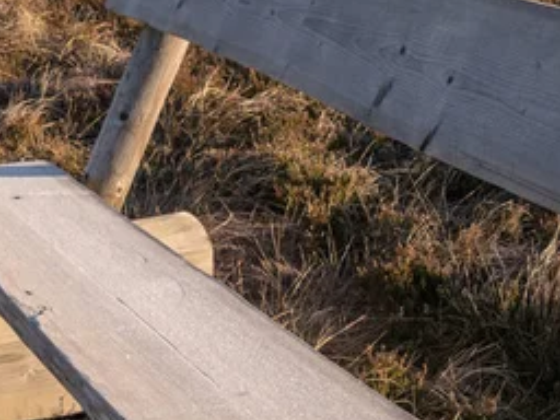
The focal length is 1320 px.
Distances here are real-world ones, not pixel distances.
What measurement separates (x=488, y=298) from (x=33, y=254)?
182cm

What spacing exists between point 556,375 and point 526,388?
13 cm

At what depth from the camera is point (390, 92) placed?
8.95 ft

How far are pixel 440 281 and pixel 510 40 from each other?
2110mm

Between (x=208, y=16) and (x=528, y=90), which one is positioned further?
(x=208, y=16)

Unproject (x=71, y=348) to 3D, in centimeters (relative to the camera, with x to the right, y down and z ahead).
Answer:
(-38, 25, 239)

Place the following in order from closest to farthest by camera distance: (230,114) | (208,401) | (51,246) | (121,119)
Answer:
1. (208,401)
2. (51,246)
3. (121,119)
4. (230,114)

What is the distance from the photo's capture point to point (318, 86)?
9.77 ft

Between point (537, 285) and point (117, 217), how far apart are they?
60.6 inches

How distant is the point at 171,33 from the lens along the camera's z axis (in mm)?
3624

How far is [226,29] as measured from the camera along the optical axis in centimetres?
337

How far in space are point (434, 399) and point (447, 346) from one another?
39cm

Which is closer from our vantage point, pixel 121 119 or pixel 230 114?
pixel 121 119

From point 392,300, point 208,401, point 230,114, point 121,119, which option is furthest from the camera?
point 230,114

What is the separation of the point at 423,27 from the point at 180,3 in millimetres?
1112

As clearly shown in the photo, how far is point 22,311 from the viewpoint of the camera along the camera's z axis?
254 cm

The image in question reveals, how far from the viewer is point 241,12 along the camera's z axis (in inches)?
131

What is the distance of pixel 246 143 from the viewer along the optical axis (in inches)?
237

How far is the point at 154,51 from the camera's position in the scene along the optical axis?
3708 millimetres

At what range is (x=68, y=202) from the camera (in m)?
3.31

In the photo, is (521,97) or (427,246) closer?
(521,97)

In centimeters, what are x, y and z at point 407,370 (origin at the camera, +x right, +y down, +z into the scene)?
(38, 48, 393)

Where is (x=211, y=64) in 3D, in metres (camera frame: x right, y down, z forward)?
(-0.36, -0.76, 6.99)
